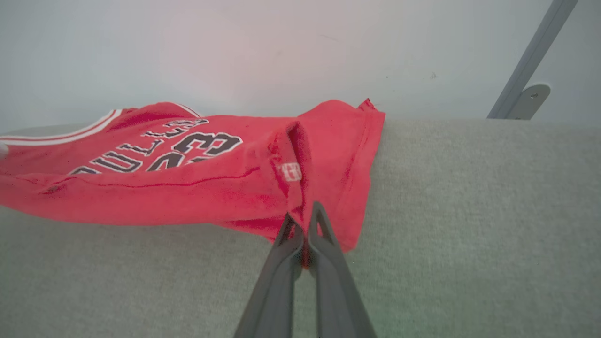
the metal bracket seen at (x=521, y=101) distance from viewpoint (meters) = 0.363
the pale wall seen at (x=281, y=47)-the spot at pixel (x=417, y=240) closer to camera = spot at pixel (x=417, y=240)
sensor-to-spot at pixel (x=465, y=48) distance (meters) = 0.317
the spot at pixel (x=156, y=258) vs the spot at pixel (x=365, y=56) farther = spot at pixel (x=365, y=56)
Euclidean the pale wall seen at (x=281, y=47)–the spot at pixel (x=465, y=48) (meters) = 0.263
